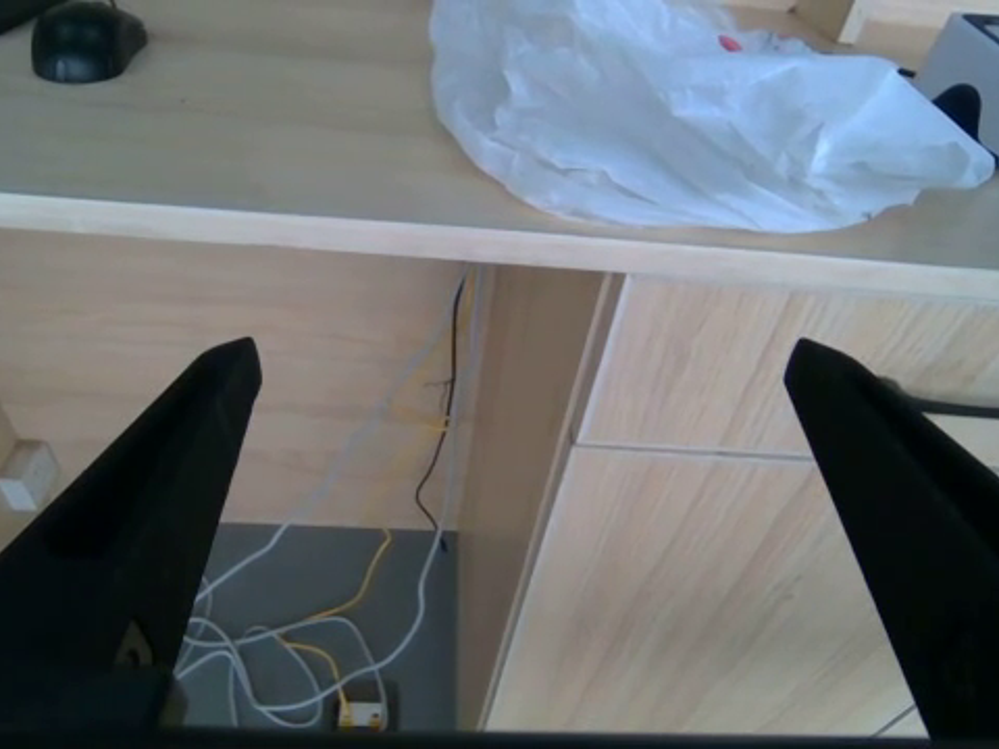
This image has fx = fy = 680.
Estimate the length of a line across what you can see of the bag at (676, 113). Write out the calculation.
Real size ~ 25.5 cm
Opposite edges: (436, 102), (957, 127)
Size in pixels = sqrt((957 - 436)**2 + (127 - 102)**2) = 522 px
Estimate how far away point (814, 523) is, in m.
0.473
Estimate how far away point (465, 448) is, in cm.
105.1
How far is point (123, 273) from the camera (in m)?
0.842
